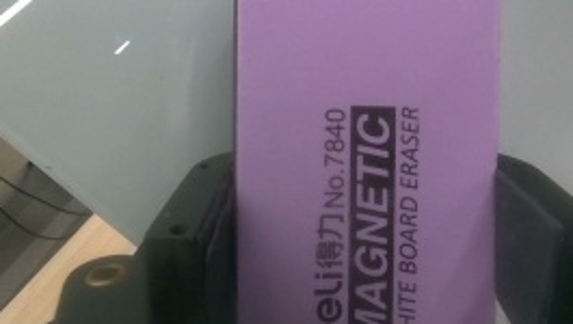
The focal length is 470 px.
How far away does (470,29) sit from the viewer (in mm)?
79

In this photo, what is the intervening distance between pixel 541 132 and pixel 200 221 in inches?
6.16

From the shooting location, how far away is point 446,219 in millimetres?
78

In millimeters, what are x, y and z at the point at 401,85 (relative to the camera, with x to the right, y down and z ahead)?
(19, -13, 78)

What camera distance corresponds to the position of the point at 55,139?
92mm

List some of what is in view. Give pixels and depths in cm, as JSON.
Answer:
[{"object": "eraser", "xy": [364, 212], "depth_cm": 7.7}, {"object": "board", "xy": [70, 83], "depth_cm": 9.4}]

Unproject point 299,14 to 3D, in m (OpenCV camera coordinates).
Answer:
(0.002, -0.025, 0.078)

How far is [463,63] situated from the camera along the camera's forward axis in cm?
7.9

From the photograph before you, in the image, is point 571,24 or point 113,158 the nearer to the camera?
point 113,158

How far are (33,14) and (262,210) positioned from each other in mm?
58

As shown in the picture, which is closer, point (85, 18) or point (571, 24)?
point (85, 18)

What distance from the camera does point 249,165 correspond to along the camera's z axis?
77mm

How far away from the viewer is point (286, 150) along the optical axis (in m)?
0.077

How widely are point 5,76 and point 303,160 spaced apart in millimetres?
57

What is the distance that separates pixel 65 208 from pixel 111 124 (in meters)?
1.634

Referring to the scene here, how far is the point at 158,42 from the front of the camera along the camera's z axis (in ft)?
0.336

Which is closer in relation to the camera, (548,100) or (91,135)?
(91,135)

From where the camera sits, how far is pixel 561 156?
0.607 ft
